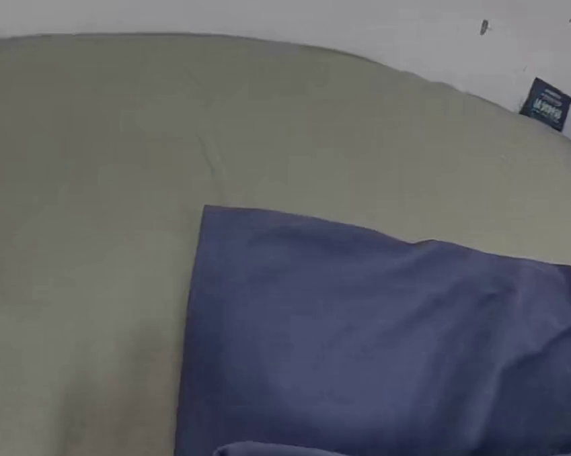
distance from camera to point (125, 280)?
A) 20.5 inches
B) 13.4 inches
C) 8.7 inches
C
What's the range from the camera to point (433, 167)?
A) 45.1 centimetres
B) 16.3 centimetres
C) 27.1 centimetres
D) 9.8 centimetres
A
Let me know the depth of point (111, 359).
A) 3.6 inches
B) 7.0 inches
B
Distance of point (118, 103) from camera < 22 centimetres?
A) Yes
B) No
B
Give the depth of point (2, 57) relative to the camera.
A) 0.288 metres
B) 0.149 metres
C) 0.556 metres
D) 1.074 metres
C
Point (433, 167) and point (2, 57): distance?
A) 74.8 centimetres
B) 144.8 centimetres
A
